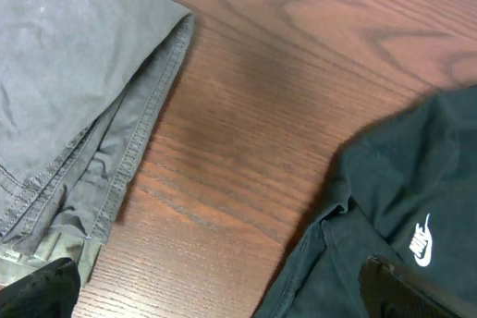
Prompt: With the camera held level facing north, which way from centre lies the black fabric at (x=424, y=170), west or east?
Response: east

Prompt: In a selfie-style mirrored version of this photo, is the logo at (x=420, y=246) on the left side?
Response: yes

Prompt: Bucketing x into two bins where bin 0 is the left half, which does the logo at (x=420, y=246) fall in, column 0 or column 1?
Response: column 1

